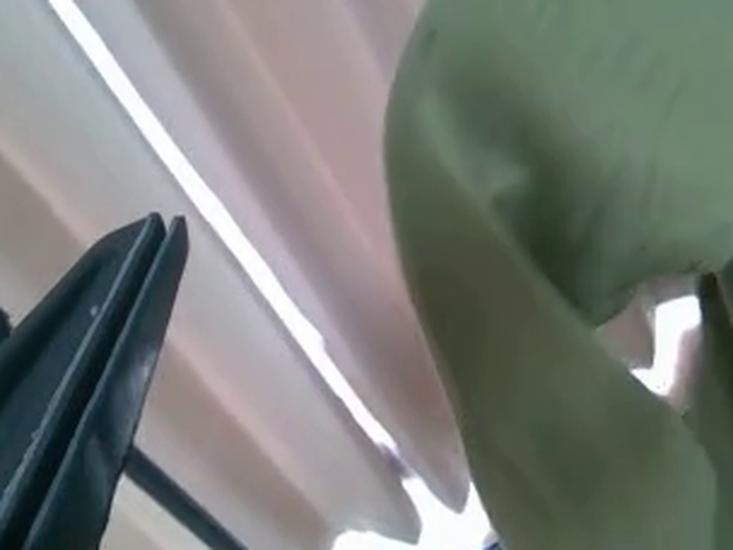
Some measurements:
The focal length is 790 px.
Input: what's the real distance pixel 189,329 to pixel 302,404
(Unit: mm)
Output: Straight line: 173mm.
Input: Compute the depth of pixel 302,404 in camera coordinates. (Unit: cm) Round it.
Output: The depth is 94cm.
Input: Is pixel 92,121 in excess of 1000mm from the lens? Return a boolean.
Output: False
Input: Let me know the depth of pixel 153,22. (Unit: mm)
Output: Maybe 606mm.
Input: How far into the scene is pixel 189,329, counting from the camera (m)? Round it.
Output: Depth: 0.85m.
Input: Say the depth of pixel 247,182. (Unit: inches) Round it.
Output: About 28in.
